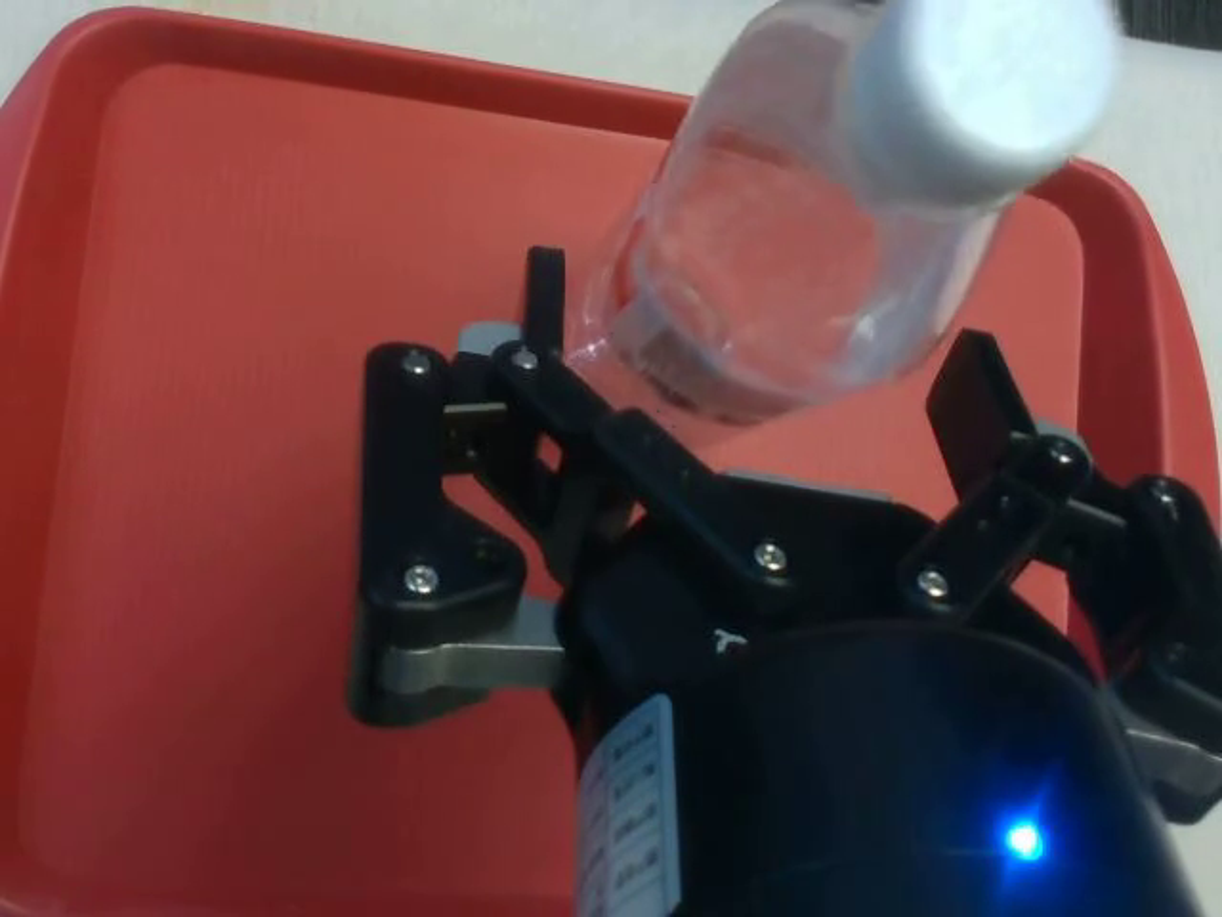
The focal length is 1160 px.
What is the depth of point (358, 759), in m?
0.348
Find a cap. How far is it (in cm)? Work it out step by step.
Position in the image: (969, 96)
Edges: (839, 103), (1106, 103)
Span in the image = 1106 - 839 = 267 px
Real span ≈ 3.6 cm
Depth = focal length * real span / span in the image = 1160 * 3.6 / 267 = 15.6 cm
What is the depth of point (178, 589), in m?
0.343
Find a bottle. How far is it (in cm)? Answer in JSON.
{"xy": [804, 243], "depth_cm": 18.5}
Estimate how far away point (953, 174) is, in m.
0.158
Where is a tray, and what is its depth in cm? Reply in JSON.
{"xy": [239, 205], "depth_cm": 35.5}
